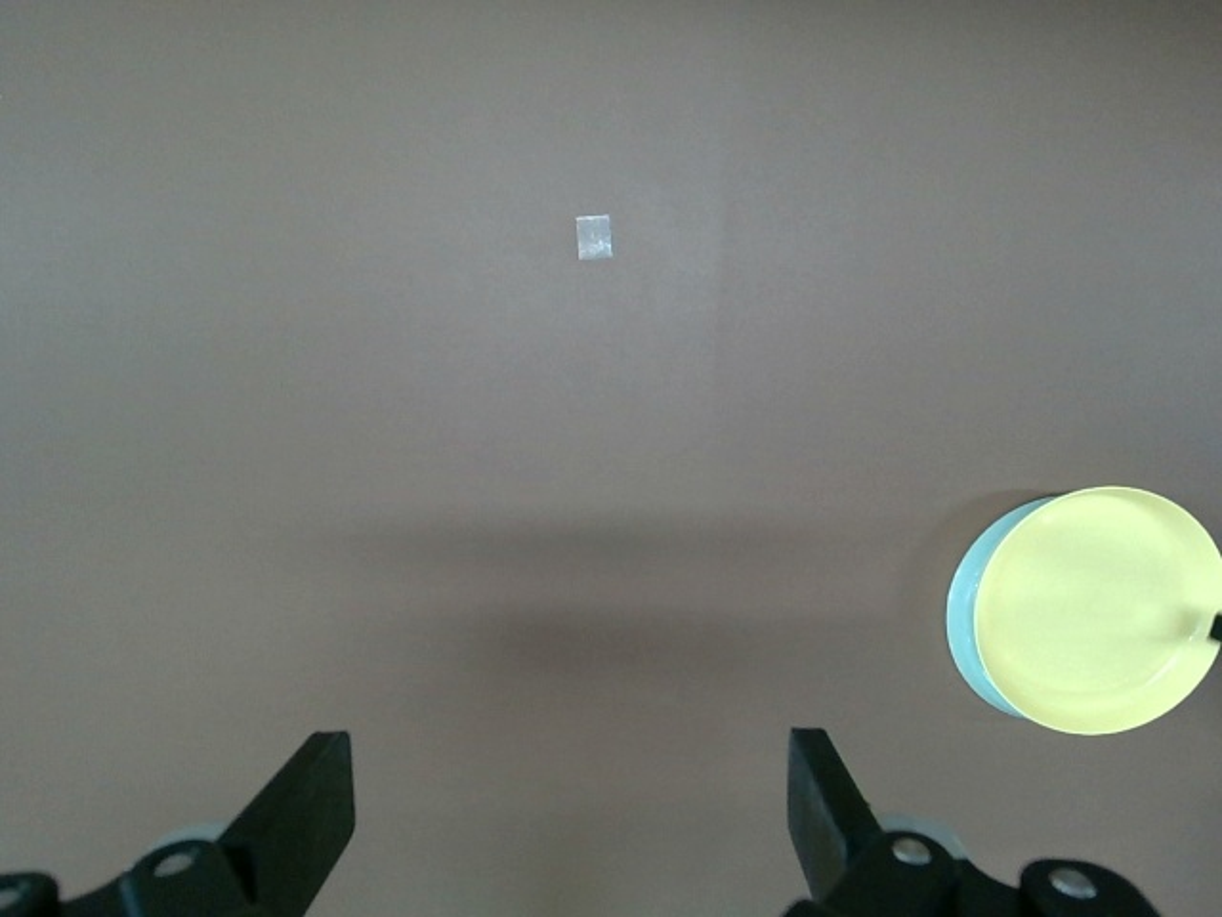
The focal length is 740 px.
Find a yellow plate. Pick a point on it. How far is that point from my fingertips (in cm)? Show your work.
Where the fingertips would meet: pixel (570, 746), depth ~ 16.4 cm
Yellow plate: pixel (1100, 591), depth ~ 54.5 cm
Ahead = object depth - fingertip depth = 54.5 - 16.4 = 38.1 cm
Right of the fingertips ~ 36.9 cm
Down from the fingertips ~ 3.0 cm
Total distance = sqrt(ahead**2 + right**2 + down**2) = sqrt(38.1**2 + 36.9**2 + 3.0**2) = 53.1 cm
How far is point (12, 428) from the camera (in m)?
0.539
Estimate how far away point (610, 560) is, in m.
0.554
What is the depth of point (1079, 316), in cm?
53.2
